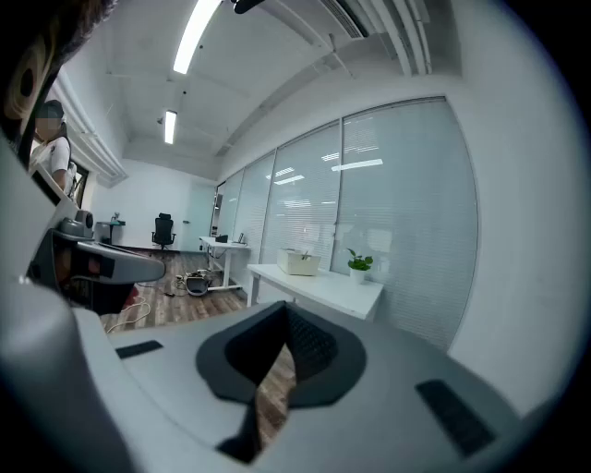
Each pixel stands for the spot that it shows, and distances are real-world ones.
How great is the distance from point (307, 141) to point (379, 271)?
1.632m

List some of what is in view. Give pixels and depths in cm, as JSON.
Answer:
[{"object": "basket", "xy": [300, 262], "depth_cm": 89.1}]

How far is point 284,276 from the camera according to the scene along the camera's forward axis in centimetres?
82.8

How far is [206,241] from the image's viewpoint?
6.587 feet

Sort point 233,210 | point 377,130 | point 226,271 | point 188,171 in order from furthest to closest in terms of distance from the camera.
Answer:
point 188,171
point 233,210
point 226,271
point 377,130

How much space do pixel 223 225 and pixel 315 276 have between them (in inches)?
116.57

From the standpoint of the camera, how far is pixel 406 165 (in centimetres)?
80.6

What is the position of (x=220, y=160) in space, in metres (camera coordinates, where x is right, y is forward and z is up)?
(-2.293, 4.111, 2.555)

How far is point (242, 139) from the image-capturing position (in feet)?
10.249

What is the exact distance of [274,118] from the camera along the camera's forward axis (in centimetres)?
216.5

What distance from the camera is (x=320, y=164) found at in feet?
4.534

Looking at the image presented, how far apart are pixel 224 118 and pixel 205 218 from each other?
2.918m

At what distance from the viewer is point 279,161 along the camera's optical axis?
6.321ft

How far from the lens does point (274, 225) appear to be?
1834 mm

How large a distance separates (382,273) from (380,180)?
72.2 cm

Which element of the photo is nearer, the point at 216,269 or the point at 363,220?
the point at 363,220

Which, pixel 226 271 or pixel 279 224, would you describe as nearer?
pixel 279 224

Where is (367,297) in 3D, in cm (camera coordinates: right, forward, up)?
(39.6, 60.9, -30.4)
